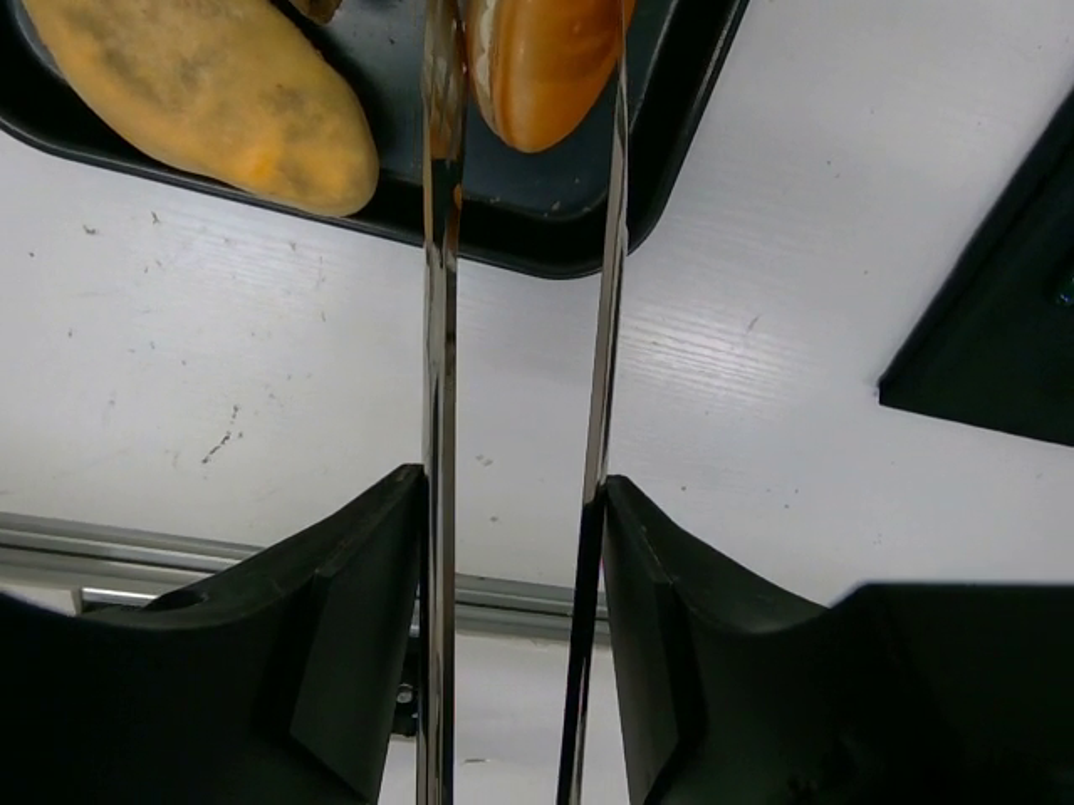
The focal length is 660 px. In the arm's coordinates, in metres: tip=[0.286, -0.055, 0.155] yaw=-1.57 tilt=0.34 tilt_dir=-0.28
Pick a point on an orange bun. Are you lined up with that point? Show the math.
Orange bun: pixel (537, 59)
Going straight down, the gripper lands at: (490, 264)
Offset right in the image ≈ 0.014 m
Offset up in the image ≈ 0.080 m
Image right, in the arm's axes = (cos(yaw), sin(yaw)) = (cos(-1.57), sin(-1.57)) = (0.001, -1.000)
Image up, in the arm's axes = (-sin(yaw), cos(yaw)) = (1.000, 0.001)
Move = offset right * image right + offset up * image up = 0.014 * (0.001, -1.000) + 0.080 * (1.000, 0.001) = (0.080, -0.014) m
New position = tip + move = (0.286, -0.055) + (0.080, -0.014) = (0.366, -0.069) m
Distance to move = sqrt(0.080^2 + (-0.014)^2) = 0.081 m
Lined up (within 0.02 m)? 0.081 >= 0.02, so no
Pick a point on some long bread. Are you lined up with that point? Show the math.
Long bread: pixel (202, 101)
Going straight down, the gripper lands at: (490, 264)
Offset right in the image ≈ -0.083 m
Offset up in the image ≈ 0.069 m
Image right, in the arm's axes = (cos(yaw), sin(yaw)) = (cos(-1.57), sin(-1.57)) = (0.001, -1.000)
Image up, in the arm's axes = (-sin(yaw), cos(yaw)) = (1.000, 0.001)
Move = offset right * image right + offset up * image up = -0.083 * (0.001, -1.000) + 0.069 * (1.000, 0.001) = (0.069, 0.083) m
New position = tip + move = (0.286, -0.055) + (0.069, 0.083) = (0.355, 0.028) m
Distance to move = sqrt(0.069^2 + 0.083^2) = 0.108 m
Lined up (within 0.02 m)? 0.108 >= 0.02, so no
